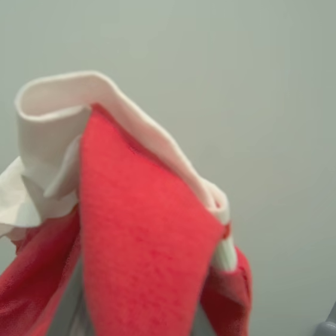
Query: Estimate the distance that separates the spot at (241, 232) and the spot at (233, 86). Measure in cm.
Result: About 28.2 cm apart.
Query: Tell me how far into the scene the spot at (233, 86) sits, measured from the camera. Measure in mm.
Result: The spot at (233, 86) sits about 534 mm away.
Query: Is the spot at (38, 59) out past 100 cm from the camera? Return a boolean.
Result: False
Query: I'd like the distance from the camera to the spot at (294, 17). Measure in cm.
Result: About 49.2 cm.
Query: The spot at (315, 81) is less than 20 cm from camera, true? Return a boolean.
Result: False
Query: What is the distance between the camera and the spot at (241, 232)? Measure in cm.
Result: It's 60.9 cm away.
